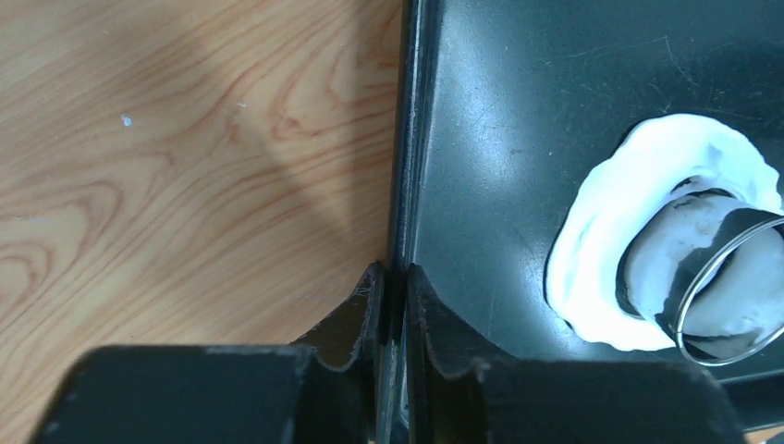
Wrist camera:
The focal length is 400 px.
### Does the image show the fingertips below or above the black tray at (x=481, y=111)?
Below

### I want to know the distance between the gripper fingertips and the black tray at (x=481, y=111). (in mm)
Around 65 mm

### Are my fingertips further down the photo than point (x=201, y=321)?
No

